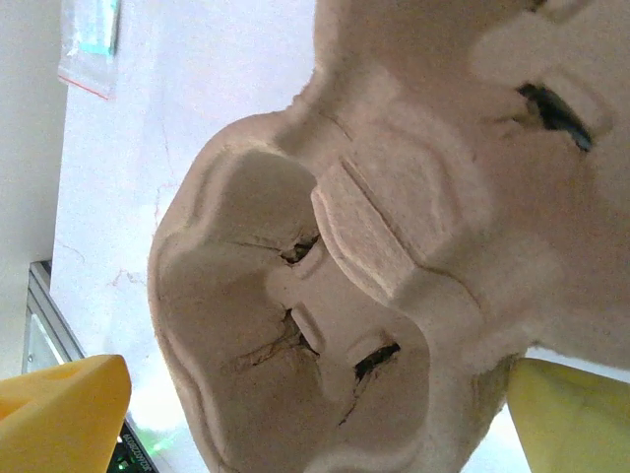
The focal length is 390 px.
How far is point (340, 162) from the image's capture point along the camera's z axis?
3.31 inches

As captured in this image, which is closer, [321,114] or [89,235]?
[321,114]

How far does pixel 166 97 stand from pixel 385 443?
267 mm

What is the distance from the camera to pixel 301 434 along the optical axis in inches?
5.11

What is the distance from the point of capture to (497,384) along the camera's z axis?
85mm

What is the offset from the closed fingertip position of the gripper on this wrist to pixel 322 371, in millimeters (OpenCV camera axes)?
(2, 17, 50)

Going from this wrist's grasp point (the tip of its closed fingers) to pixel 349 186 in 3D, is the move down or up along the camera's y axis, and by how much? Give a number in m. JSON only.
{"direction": "up", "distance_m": 0.044}

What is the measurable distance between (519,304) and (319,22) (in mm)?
69

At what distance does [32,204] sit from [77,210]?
0.410 feet

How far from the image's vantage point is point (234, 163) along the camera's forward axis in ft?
0.346

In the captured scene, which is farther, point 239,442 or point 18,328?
point 18,328

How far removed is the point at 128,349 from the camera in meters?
0.352

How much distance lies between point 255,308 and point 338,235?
0.240ft

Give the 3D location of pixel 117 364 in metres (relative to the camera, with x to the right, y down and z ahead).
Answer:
(-0.046, 0.030, 0.090)

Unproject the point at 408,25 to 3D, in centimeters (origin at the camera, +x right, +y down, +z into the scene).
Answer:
(2.0, -4.5, 8.2)

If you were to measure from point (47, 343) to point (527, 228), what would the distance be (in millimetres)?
588

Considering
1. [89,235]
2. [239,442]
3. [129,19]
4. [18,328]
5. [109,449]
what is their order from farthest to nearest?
[18,328] → [89,235] → [129,19] → [239,442] → [109,449]

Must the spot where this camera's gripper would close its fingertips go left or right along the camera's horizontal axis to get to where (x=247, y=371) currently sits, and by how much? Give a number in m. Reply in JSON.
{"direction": "left", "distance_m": 0.025}

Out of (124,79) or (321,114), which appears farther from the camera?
(124,79)

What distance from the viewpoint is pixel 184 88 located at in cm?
26.2

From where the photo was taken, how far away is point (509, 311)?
0.069 metres

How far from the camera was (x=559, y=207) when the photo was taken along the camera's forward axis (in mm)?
71

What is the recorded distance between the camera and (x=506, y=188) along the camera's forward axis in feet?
0.228

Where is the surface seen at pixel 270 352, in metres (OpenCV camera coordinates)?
(-0.016, 0.043, 0.144)

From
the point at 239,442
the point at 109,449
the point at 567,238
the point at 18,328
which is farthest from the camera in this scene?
the point at 18,328

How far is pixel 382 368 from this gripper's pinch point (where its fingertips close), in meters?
0.040

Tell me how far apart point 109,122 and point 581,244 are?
36.4 centimetres
